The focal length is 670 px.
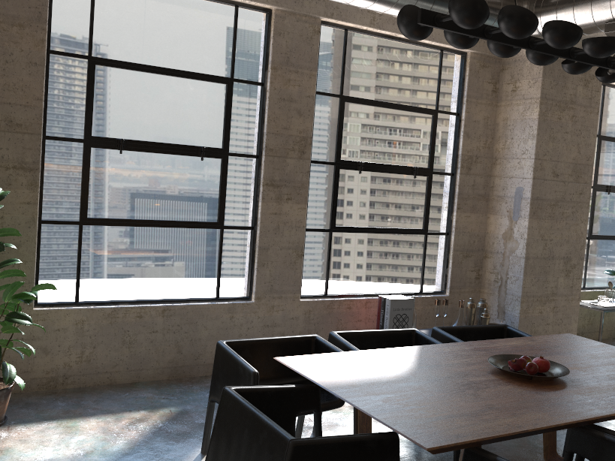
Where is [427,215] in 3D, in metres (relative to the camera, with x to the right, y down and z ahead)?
(1.23, -0.15, 6.79)

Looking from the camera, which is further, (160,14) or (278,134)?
(278,134)

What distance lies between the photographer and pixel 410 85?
652cm

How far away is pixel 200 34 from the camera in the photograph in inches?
214

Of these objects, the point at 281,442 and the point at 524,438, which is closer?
the point at 281,442

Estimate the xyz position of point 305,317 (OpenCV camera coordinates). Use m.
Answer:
(-0.02, 0.80, 6.12)

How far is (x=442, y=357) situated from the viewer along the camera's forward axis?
386 centimetres

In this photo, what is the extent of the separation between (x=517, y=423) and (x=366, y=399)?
0.66m

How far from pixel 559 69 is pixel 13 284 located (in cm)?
536

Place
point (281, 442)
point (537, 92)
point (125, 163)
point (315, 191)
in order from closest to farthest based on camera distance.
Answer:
1. point (281, 442)
2. point (125, 163)
3. point (315, 191)
4. point (537, 92)

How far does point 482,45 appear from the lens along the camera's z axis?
675 cm

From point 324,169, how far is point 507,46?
9.14 ft

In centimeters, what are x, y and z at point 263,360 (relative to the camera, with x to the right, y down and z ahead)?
(-27, 80, 410)

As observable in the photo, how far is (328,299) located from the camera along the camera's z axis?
245 inches

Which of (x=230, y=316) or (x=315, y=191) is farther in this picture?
(x=315, y=191)

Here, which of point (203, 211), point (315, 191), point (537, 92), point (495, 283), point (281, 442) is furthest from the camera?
point (495, 283)

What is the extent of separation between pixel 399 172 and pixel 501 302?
1771 millimetres

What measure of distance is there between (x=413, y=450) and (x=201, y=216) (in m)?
2.54

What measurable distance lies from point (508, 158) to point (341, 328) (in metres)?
2.51

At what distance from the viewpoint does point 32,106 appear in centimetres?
481

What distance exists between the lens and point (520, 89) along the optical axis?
676 centimetres

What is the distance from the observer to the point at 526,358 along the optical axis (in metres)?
3.70

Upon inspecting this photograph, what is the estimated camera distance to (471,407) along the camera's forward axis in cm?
302
